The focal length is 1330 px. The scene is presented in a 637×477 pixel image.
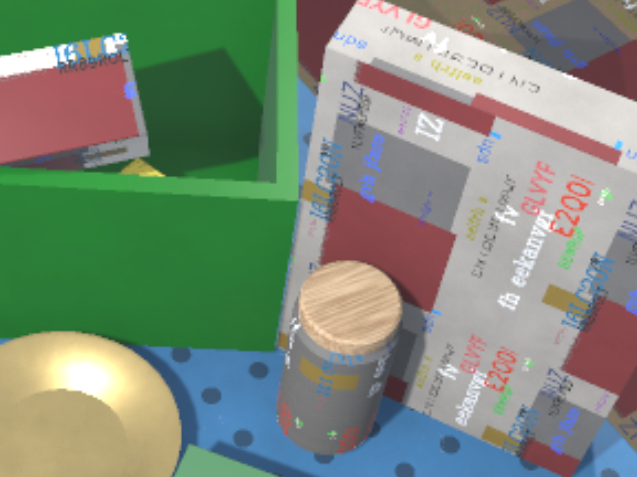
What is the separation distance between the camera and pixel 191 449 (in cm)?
84.2

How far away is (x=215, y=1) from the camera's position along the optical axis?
92.7cm

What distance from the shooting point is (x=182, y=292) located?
2.887 feet

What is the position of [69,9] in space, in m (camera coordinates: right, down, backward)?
(-0.173, -0.159, -0.931)

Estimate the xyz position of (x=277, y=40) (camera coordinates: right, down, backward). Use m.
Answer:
(-0.027, -0.131, -0.888)

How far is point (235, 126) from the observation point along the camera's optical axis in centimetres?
102.9

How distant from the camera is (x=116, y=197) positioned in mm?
801

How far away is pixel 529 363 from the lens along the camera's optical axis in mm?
830

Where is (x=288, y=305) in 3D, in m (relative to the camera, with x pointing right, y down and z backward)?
(-0.021, 0.046, -0.898)

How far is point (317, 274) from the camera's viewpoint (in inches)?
31.94

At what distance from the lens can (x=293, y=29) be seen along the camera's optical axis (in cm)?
89.6

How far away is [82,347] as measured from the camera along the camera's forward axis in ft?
2.959
